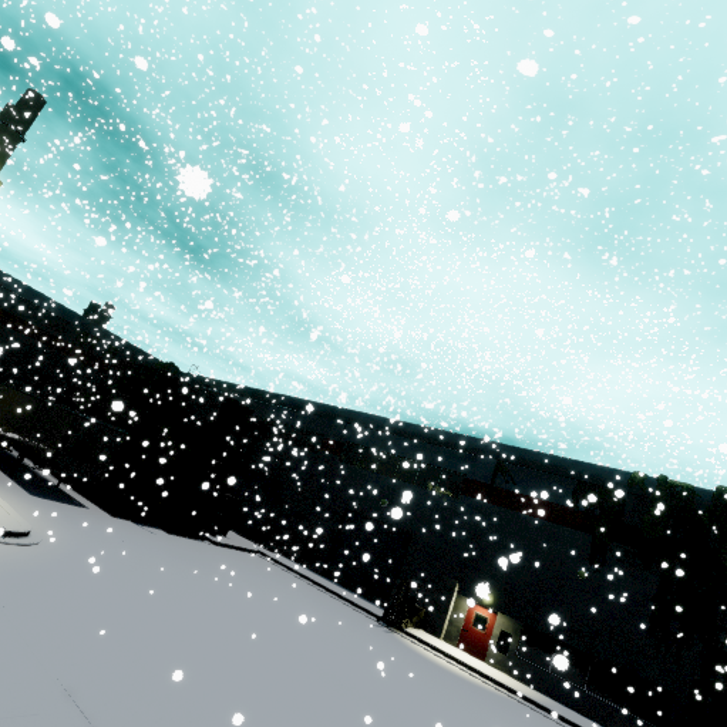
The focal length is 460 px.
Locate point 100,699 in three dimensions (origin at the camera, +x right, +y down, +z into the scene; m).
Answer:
(-4.41, 5.66, 7.14)

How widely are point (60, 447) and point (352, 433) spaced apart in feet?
57.0

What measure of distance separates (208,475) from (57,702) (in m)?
19.7

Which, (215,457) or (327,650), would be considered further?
(215,457)

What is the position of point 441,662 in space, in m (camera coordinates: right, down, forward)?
(3.43, 13.21, 19.17)

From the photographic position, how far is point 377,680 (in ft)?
44.3

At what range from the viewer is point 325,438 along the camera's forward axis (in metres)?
32.6

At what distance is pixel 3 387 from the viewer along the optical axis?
87.4 feet

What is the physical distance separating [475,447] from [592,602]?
9425 millimetres

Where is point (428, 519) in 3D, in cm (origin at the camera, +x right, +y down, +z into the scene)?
(379, 927, 2601)

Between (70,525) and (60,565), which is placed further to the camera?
(70,525)

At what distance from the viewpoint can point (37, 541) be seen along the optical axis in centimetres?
1350

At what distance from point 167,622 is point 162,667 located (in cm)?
270

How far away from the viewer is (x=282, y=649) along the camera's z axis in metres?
12.9

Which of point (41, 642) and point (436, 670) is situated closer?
point (41, 642)

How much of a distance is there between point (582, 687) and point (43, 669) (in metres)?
21.2

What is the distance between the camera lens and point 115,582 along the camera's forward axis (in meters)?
12.9

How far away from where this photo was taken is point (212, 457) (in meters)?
26.2

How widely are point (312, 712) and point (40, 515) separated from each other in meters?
13.4

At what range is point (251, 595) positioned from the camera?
16700mm

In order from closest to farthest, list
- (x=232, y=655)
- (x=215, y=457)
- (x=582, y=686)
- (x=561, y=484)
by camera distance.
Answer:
(x=232, y=655) → (x=582, y=686) → (x=561, y=484) → (x=215, y=457)

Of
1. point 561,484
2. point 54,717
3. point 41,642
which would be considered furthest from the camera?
point 561,484

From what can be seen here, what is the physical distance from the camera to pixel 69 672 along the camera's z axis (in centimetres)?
755
